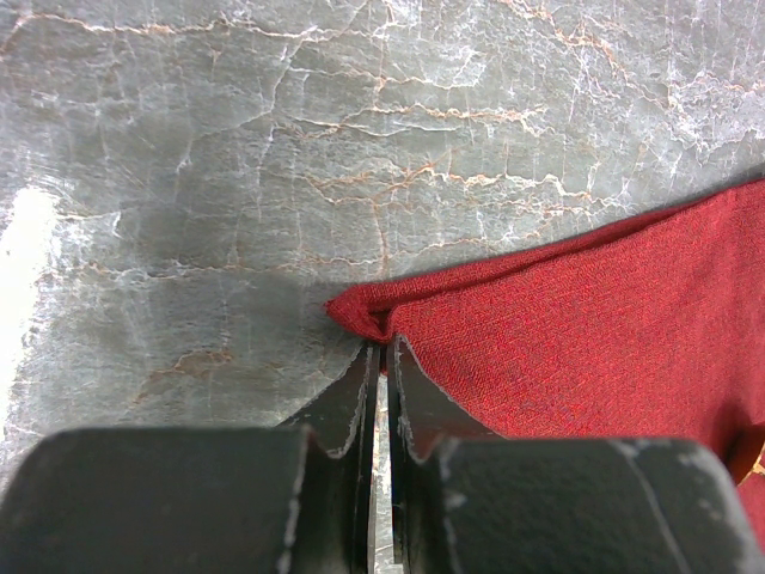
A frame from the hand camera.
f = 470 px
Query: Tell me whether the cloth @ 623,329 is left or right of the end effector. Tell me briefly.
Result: To line up with the cloth @ 623,329, the gripper must shift right.
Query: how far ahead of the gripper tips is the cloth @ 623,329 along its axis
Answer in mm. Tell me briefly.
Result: To be level with the cloth @ 623,329, the gripper must still advance 38 millimeters.
